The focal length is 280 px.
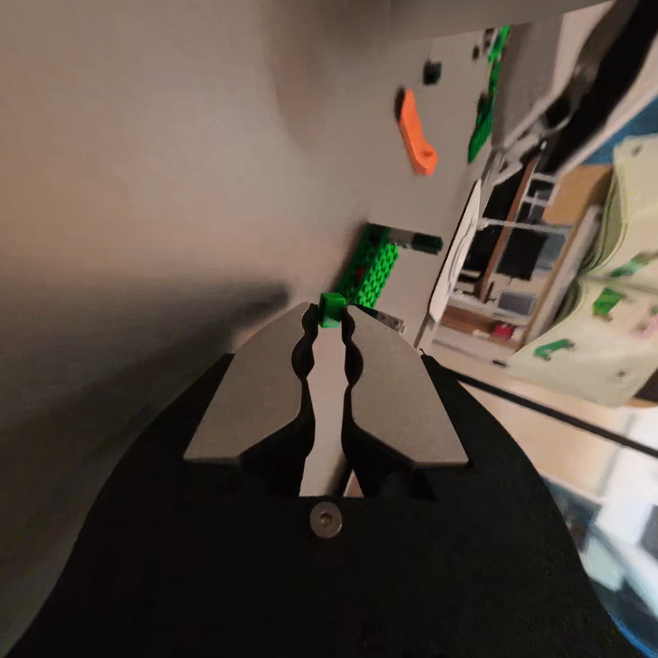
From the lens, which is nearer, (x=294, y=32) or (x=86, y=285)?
(x=86, y=285)

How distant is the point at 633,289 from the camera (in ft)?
1.255

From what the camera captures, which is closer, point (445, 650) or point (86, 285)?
point (445, 650)

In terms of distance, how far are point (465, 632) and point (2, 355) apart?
102 mm

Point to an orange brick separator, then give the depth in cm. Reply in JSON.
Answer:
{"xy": [416, 135], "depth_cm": 19.1}

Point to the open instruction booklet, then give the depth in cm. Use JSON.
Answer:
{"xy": [605, 302], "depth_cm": 37.3}

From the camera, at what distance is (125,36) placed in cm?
6.2

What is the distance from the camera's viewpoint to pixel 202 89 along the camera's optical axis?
0.078m

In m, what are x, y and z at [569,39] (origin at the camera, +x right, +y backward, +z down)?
(0.078, -0.089, -0.093)

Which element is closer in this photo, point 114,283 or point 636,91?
point 114,283

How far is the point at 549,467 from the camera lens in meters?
3.079

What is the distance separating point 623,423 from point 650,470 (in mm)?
441

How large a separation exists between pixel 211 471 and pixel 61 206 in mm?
68

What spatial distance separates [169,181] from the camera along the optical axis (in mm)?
79

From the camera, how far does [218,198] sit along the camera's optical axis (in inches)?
3.65

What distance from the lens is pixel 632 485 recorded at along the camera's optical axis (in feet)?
8.959

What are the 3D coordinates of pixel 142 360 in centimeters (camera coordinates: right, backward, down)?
(-6.0, -8.9, 1.0)

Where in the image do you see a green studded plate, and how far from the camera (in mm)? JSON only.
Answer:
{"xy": [374, 270], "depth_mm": 177}

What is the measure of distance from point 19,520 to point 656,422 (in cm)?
437.2

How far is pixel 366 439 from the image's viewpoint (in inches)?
2.67

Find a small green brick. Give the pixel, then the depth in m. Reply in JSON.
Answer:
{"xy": [331, 317], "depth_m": 0.135}
